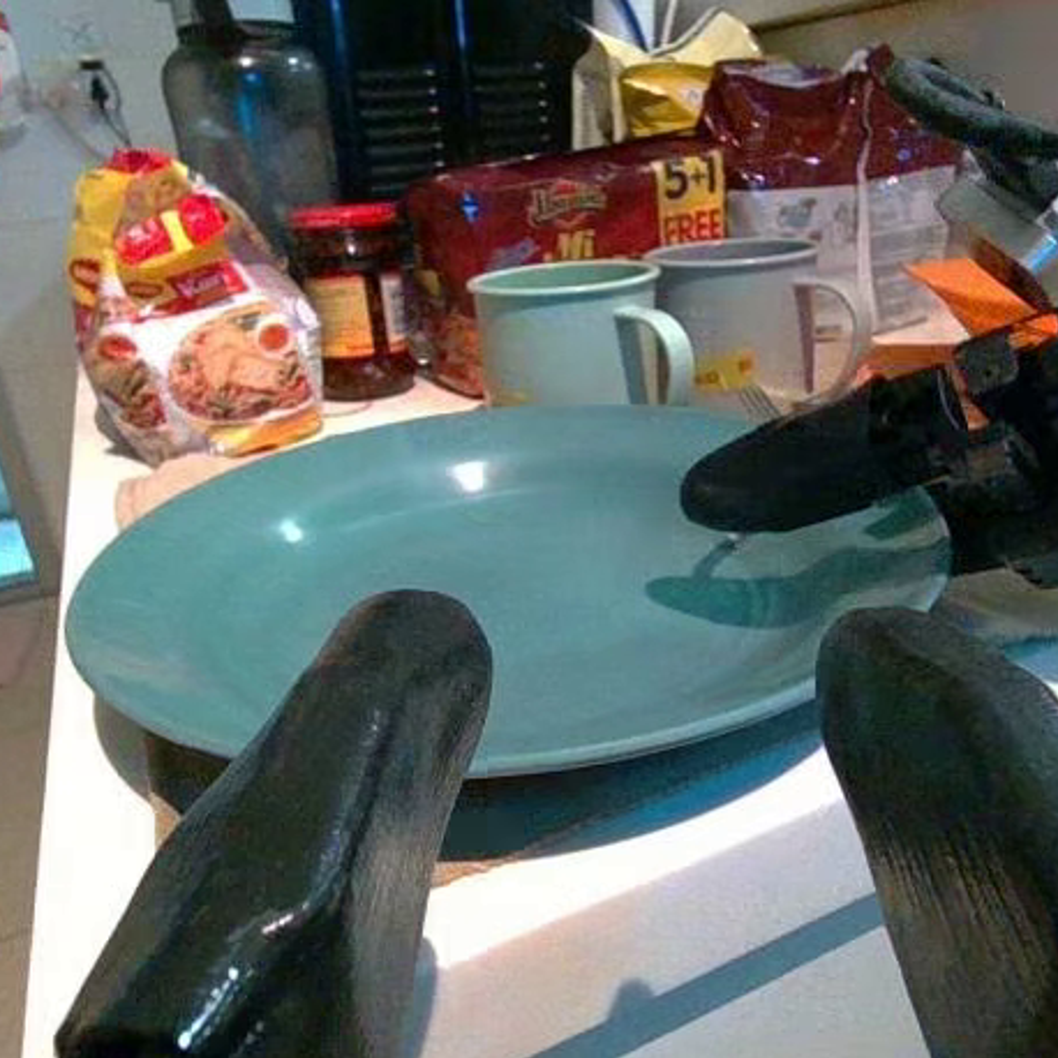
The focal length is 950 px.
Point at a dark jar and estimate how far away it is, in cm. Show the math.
Location: (347, 243)
Opposite edges: (343, 207), (361, 398)
Span in pixels = sqrt((361 - 343)^2 + (398 - 207)^2) = 192 px
Real span: about 10.4 cm
Distance = focal length * real span / span in pixels = 950 * 10.4 / 192 = 51.5 cm
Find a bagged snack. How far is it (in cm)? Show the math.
Location: (199, 340)
Opposite edges: (175, 163), (213, 451)
Span in pixels = sqrt((213 - 175)^2 + (451 - 163)^2) = 290 px
Real span: about 13.6 cm
Distance = focal length * real span / span in pixels = 950 * 13.6 / 290 = 44.6 cm
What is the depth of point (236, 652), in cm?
24.1
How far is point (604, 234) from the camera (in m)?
0.520
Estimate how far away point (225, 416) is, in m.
0.449
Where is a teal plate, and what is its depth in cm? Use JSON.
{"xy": [645, 634], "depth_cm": 25.1}
